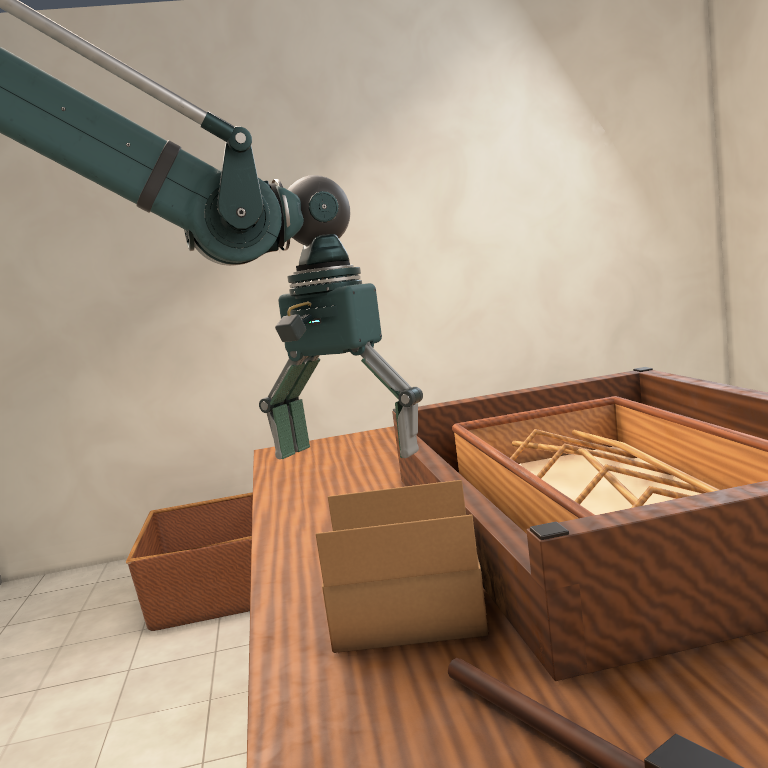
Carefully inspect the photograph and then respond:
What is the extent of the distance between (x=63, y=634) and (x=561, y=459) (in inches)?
86.30

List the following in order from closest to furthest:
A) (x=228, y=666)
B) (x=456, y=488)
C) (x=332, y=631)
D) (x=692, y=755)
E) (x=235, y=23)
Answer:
(x=692, y=755) → (x=332, y=631) → (x=456, y=488) → (x=228, y=666) → (x=235, y=23)

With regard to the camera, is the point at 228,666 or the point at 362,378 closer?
the point at 228,666

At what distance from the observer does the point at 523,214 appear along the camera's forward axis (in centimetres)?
365.3

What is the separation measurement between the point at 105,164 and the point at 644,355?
11.806ft

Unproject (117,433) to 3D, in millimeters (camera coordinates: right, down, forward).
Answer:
(-1310, 243, 3431)

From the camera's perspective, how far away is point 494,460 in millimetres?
1350

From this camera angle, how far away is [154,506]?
11.511 feet

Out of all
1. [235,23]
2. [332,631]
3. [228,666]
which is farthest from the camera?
[235,23]

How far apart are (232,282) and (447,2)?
1743mm

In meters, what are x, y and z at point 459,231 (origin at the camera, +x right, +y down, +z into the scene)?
(0.390, -0.788, 3.604)

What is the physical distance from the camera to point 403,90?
346.3 centimetres

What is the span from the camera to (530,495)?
118.0 cm

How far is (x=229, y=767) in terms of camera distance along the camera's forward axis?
1857mm

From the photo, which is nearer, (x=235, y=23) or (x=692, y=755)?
(x=692, y=755)

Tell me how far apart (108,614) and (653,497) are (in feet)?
7.889

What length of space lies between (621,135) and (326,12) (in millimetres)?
1639

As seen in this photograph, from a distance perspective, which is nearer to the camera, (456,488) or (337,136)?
(456,488)

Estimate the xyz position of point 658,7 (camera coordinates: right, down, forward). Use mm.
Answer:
(1431, -1963, 3639)

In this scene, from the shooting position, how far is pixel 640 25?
3.634m

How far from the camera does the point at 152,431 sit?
346.0 cm

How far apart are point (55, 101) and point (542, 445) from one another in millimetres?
1120

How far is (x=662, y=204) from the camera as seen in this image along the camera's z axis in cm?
378.3
